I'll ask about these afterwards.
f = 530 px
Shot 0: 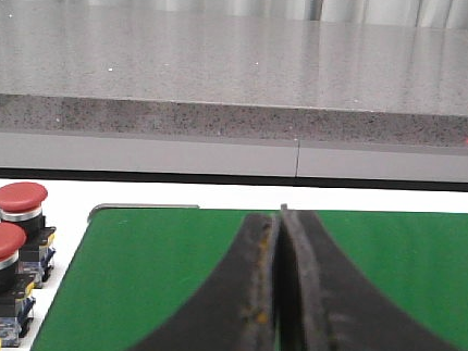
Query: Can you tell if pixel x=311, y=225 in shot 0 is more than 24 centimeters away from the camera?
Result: no
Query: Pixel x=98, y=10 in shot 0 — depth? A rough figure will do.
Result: Depth: 108 centimeters.
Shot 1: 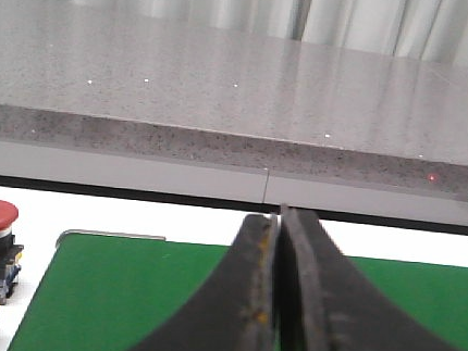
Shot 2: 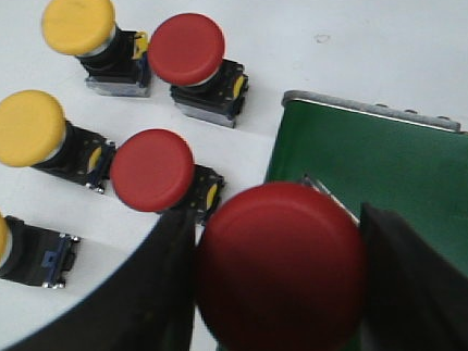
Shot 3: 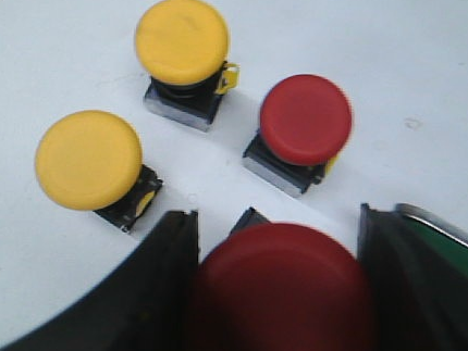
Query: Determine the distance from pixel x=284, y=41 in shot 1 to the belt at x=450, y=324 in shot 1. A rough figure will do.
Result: Estimated: 85 centimeters.
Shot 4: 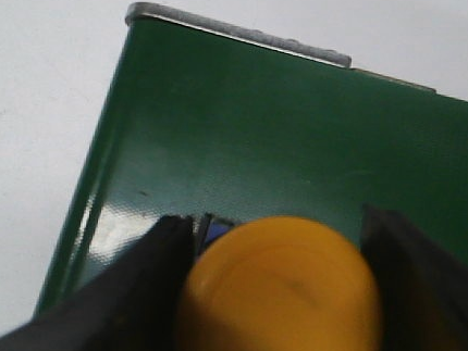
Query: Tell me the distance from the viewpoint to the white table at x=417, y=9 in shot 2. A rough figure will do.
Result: I'd estimate 31 centimeters.
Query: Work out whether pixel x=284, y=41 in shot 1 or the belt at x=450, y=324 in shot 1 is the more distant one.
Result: I'd go with pixel x=284, y=41 in shot 1.
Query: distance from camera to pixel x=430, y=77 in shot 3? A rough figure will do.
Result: Its depth is about 29 centimeters.
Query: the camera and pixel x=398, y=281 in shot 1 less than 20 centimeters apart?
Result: no
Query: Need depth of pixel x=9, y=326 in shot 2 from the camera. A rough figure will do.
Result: I'd estimate 32 centimeters.
